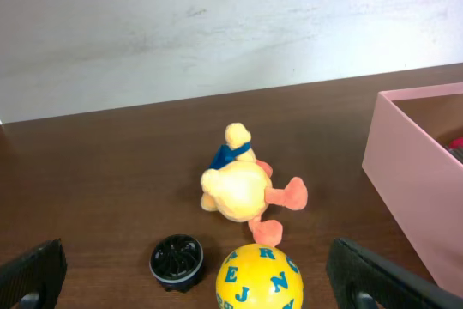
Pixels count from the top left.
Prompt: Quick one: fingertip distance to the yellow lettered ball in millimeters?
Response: 133

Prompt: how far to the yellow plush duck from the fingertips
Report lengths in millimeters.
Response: 194

